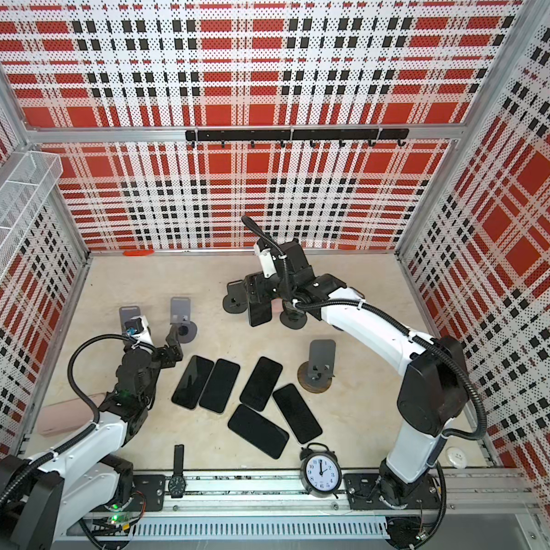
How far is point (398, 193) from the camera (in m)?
1.093
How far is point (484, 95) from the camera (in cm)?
83.4
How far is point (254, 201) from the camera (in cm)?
113.1
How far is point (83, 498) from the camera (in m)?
0.545
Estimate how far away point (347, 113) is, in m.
0.891
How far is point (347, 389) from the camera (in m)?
0.901
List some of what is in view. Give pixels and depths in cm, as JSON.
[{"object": "wooden base phone stand", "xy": [316, 375], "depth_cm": 87.1}, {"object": "white round puck", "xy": [454, 455], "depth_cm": 79.3}, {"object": "black alarm clock", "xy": [320, 470], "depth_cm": 75.6}, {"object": "black wristwatch", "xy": [177, 483], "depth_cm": 76.0}, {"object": "black hook rail", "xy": [222, 136], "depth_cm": 90.4}]
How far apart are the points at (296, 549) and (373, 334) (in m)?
0.501
